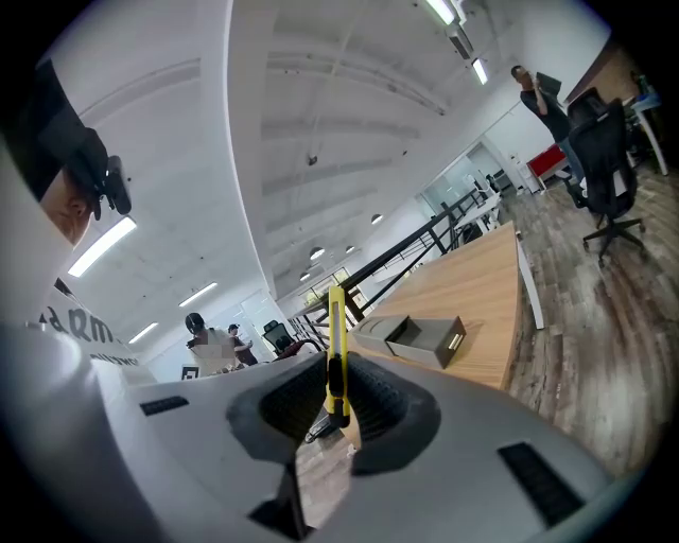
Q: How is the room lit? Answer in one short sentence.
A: The room is brightly lit by white ceiling lights.
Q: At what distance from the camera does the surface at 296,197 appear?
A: About 401 centimeters.
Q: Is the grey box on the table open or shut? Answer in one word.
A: Open
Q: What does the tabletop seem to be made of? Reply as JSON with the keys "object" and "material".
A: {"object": "tabletop", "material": "wood"}
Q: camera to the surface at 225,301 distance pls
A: About 485 centimeters.
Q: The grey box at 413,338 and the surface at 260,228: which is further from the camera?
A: The surface at 260,228.
